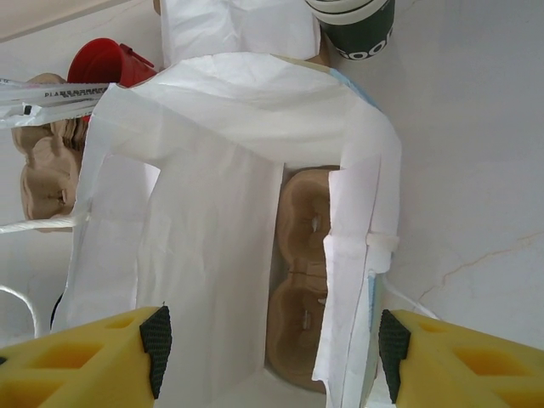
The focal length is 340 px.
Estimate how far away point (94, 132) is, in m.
0.168
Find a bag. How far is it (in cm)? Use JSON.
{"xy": [191, 149], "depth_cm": 23.2}
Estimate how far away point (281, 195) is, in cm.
35.9
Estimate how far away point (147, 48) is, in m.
0.519
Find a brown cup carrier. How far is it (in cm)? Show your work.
Position in the image: (297, 302)
Endpoints: (294, 383), (302, 171)
Size in the image = √((302 - 294)² + (383 - 171)²) = 212 px
Physical size ≈ 21.9 cm
Depth = focal length · physical size / size in the image = 340 · 21.9 / 212 = 35.1 cm
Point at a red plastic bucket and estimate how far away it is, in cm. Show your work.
Position in the image: (104, 61)
Endpoints: (74, 59), (153, 65)
Size in the image = √((153 - 74)² + (65 - 59)²) = 79 px
Physical size ≈ 9.5 cm
Depth = focal length · physical size / size in the image = 340 · 9.5 / 79 = 40.9 cm
